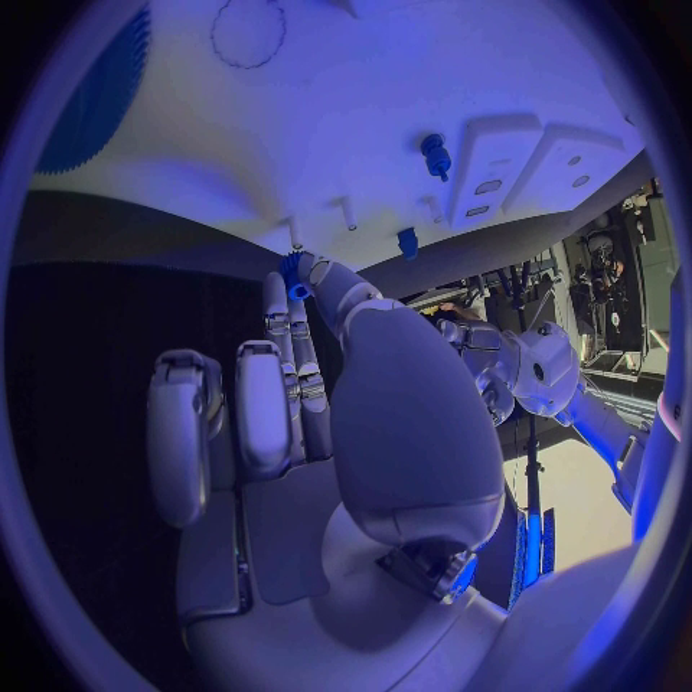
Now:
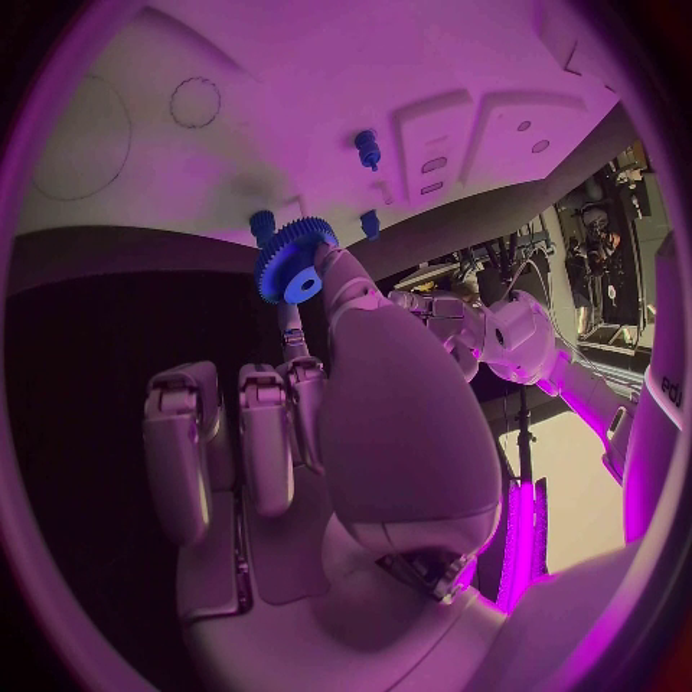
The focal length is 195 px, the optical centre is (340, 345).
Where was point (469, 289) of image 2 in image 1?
[475, 314]
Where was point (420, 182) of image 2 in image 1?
[469, 203]
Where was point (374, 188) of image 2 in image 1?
[422, 203]
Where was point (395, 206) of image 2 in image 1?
[440, 226]
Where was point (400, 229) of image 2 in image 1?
[431, 250]
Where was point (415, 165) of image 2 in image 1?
[472, 184]
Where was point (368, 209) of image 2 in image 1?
[407, 226]
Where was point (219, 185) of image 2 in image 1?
[256, 163]
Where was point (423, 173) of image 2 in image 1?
[475, 194]
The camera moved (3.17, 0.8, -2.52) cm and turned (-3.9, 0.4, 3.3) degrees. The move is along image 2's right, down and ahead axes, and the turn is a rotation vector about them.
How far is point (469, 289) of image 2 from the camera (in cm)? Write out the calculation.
Match in image 1: (475, 314)
Lens distortion: too large to triangulate
Depth ≈ 138.3 cm
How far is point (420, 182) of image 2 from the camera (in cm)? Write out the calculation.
Match in image 1: (469, 203)
Lens distortion: too large to triangulate
Depth ≈ 15.1 cm
